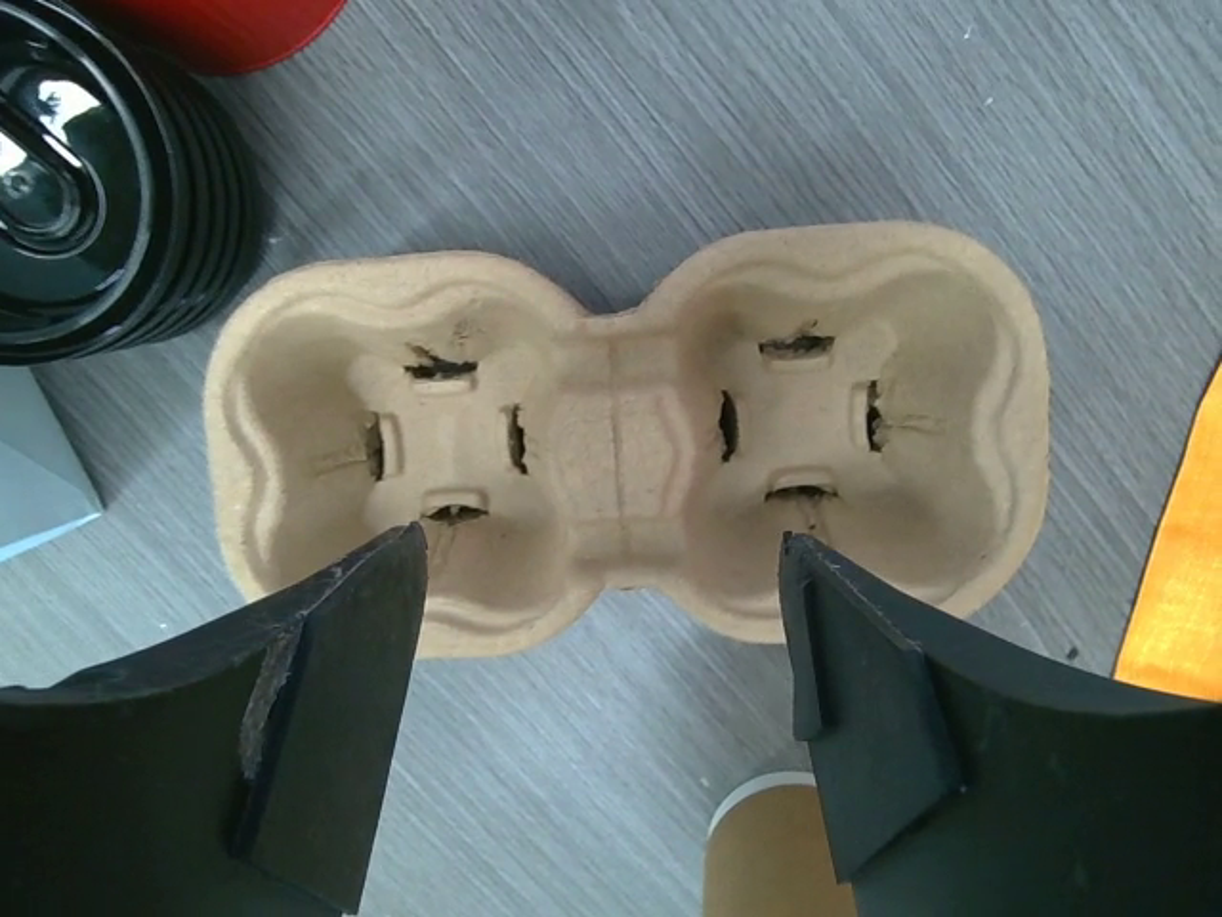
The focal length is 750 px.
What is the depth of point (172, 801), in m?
0.064
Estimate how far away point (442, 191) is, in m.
0.244
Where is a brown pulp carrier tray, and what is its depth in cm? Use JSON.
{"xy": [837, 383], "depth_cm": 22.7}
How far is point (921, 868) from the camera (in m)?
0.081
